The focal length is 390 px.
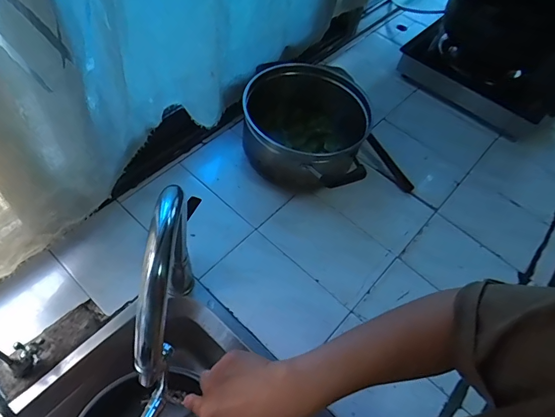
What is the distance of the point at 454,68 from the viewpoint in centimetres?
102.4

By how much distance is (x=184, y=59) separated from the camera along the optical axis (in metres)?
0.634

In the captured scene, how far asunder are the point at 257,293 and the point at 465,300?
0.356m

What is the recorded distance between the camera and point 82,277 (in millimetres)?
648

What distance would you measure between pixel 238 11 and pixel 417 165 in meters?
0.496

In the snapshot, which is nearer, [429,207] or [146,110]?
[146,110]

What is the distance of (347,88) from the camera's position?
822 mm

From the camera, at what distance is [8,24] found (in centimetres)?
36.4

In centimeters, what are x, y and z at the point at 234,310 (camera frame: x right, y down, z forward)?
(-7.3, 17.1, 65.5)

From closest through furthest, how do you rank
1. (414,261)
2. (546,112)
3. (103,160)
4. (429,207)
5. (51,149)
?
(51,149) → (103,160) → (414,261) → (429,207) → (546,112)

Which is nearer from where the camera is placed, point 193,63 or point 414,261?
point 193,63

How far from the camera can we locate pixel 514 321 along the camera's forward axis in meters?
0.339

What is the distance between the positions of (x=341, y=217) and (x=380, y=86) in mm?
463

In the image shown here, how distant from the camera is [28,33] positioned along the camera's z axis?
38.3 cm

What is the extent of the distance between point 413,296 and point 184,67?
1.832 feet

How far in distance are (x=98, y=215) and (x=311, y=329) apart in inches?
17.10

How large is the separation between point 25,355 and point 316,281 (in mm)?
466

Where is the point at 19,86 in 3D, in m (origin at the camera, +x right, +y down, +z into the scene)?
(-0.285, -0.134, 0.411)

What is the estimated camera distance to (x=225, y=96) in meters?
0.785

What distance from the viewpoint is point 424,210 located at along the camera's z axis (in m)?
0.840

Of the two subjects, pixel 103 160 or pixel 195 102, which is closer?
pixel 103 160

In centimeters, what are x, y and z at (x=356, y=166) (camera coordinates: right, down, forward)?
(13.8, -7.5, 71.8)

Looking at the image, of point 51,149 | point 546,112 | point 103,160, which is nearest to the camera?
point 51,149
